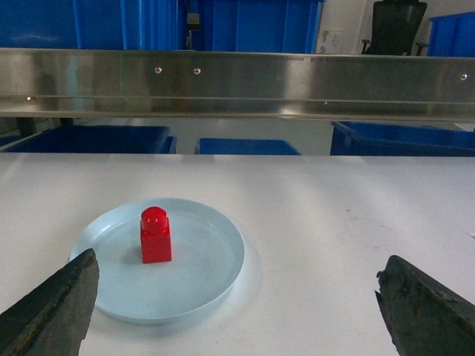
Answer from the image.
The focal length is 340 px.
Moving the deep blue bin located at [353, 138] horizontally to reach the large blue bin located at [136, 13]: right or left? Left
Considering only the image's vertical axis, to reach the deep blue bin located at [353, 138], which way does the red block located at [155, 237] need to move? Up
Moving the red block located at [155, 237] horizontally to reach the deep blue bin located at [353, 138]: right or left? Right
To reach the red block located at [155, 237] in this image, which way should the large blue bin located at [136, 13] go vertically? Down
Does the red block located at [155, 237] stay within the width that fits between gripper fingers opened to 10 millimeters? Write 1 for yes and 0 for no. 0
To reach the deep blue bin located at [353, 138], which is stationary, would the large blue bin located at [136, 13] move closer to the camera or farther from the camera? Farther
Along the camera's depth axis, is the red block located at [155, 237] closer or farther than the deep blue bin located at [353, 138]? Closer
